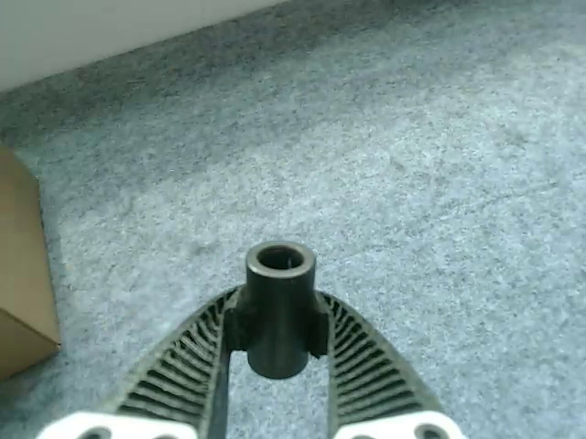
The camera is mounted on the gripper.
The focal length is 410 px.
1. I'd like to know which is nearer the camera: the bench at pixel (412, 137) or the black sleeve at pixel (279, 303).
the black sleeve
